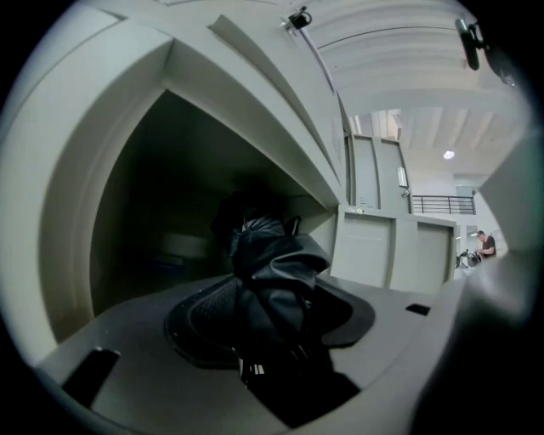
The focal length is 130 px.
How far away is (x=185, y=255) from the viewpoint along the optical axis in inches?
14.11

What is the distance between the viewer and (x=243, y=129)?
0.082m

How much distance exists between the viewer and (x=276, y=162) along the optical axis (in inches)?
4.64

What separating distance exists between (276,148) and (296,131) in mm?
22

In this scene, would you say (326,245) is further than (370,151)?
No

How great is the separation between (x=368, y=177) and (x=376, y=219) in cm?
39.7

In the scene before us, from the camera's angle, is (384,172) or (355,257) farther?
(384,172)

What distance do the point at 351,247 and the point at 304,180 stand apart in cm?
14.7

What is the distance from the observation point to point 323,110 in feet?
0.463

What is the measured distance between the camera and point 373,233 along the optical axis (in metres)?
0.184

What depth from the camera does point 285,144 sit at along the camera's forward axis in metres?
0.098

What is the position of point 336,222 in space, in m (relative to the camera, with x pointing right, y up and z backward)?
(0.110, -0.011, -0.206)

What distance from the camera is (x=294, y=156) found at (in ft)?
0.362

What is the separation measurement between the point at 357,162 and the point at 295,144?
0.566 metres

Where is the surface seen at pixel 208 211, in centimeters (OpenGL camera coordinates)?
(-21.3, 1.2, -40.9)

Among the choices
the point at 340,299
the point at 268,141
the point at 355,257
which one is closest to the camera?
the point at 340,299

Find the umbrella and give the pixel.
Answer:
(276,273)

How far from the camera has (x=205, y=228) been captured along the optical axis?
0.402 metres
